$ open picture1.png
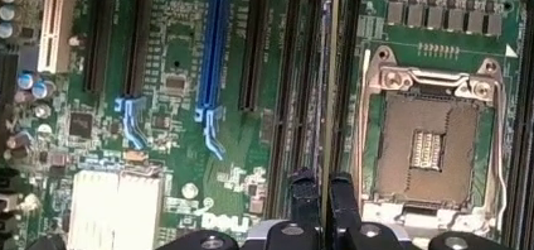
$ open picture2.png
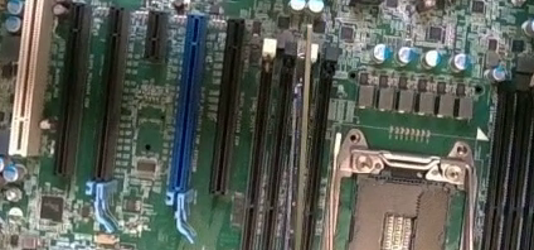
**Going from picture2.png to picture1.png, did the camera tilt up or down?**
Down.

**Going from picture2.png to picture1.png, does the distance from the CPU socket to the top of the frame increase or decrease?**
Decrease.

